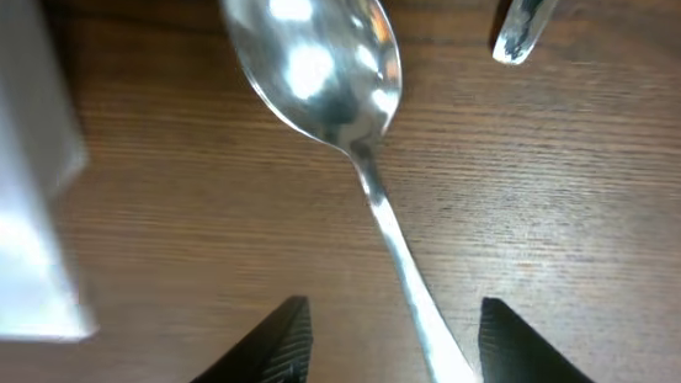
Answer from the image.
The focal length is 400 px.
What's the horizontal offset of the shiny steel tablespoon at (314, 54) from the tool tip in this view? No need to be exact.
2 cm left
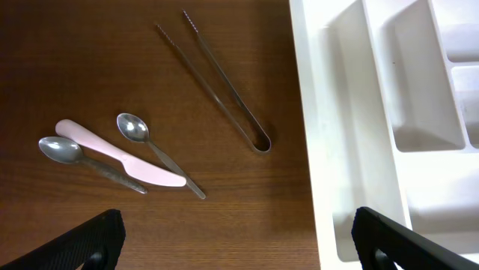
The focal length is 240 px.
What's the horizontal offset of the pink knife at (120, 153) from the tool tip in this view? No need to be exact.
14 cm left
